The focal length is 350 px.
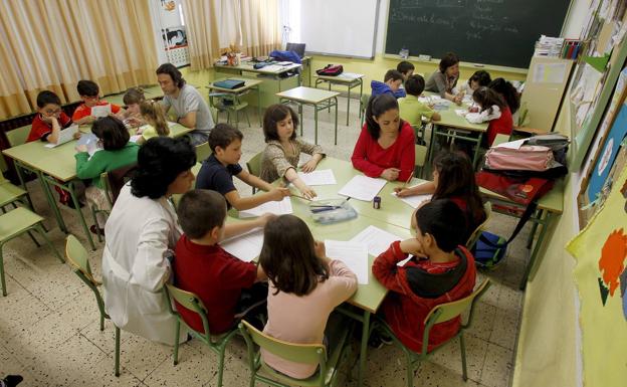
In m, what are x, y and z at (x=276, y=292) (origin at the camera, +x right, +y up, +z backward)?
(-0.15, -0.39, -1.41)

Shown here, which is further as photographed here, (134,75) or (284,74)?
(284,74)

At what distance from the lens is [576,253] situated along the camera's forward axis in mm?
1150

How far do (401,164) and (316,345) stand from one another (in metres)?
1.65

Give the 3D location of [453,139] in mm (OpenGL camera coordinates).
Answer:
(1563, 605, -3945)

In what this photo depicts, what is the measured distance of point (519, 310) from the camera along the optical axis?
98.0 inches

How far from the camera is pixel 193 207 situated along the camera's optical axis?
1510mm

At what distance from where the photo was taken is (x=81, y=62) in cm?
430

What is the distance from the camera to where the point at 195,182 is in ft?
7.74

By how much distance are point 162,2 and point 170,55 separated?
0.73 metres

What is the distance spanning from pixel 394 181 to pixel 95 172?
7.23ft

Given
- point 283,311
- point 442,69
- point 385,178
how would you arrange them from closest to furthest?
point 283,311
point 385,178
point 442,69

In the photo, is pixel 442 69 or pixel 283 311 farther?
pixel 442 69

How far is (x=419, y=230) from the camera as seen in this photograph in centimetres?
153

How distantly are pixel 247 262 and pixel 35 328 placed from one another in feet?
5.94

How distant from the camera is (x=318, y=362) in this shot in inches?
54.8

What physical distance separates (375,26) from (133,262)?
629cm

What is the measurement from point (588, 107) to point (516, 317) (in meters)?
1.47

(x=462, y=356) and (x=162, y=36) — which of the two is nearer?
(x=462, y=356)

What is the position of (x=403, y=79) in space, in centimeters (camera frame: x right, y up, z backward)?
(119, 150, -468)

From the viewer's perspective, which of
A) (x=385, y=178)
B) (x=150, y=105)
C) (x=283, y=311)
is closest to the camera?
(x=283, y=311)

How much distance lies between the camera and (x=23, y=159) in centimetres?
292

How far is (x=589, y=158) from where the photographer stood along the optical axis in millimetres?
1962
